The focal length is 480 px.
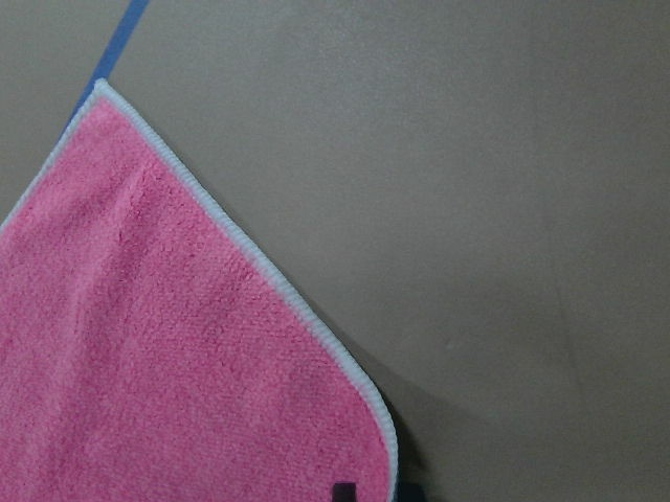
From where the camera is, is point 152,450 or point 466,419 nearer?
point 466,419

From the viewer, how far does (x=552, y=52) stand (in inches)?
6.39

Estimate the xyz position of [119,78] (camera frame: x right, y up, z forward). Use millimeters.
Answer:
(-104, 82, 233)

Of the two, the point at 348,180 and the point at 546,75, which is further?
the point at 348,180

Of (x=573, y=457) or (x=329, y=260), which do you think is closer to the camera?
(x=573, y=457)

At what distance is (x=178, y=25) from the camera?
22.2cm

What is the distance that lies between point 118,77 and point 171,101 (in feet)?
0.119

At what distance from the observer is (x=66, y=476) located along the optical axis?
221 millimetres

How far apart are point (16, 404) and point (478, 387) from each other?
0.224 m

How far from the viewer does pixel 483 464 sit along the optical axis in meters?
0.160

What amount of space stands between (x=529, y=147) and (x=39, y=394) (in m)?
0.245

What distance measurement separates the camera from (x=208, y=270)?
20.1cm

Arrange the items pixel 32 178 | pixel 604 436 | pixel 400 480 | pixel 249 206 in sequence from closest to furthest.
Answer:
pixel 604 436, pixel 400 480, pixel 249 206, pixel 32 178

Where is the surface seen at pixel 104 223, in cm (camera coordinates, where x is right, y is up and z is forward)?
(-10.8, 1.2, 22.6)

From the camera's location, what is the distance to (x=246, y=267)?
19.6 cm

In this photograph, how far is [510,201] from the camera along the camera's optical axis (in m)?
0.164

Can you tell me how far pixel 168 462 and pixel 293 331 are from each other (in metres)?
0.080

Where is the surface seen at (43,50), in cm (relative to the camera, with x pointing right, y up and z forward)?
(-15.4, 10.5, 25.5)

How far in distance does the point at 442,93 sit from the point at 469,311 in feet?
0.258

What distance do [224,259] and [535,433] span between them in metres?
0.131

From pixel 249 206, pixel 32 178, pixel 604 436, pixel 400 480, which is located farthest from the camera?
pixel 32 178

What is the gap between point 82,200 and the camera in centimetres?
23.0

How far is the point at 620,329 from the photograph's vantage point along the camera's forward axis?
0.149 meters
